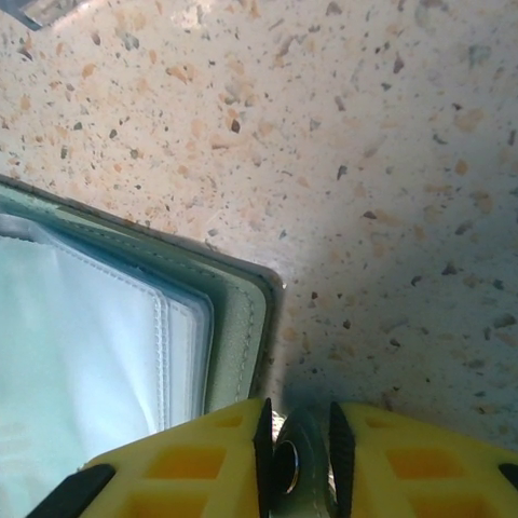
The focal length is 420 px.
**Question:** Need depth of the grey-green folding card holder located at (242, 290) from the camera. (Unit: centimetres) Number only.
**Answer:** 8.8

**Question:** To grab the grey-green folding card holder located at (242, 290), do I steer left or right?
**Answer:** left

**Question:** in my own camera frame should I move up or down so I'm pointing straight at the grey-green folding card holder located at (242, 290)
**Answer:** up

